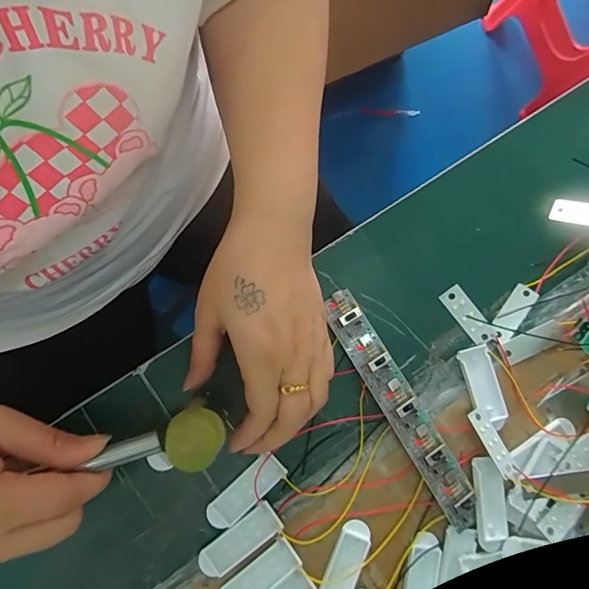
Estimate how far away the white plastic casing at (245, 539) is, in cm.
28.7
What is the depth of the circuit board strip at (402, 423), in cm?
29.9
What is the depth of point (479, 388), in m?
0.303
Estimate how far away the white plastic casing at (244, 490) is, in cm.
29.3
